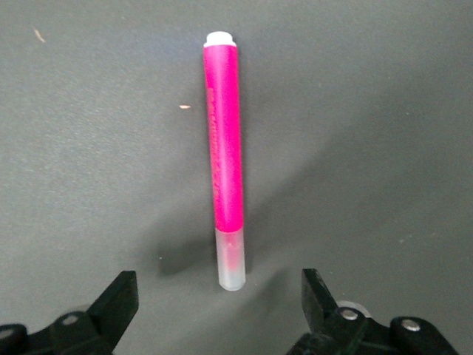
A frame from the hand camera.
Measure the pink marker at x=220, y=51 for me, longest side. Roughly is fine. around 14cm
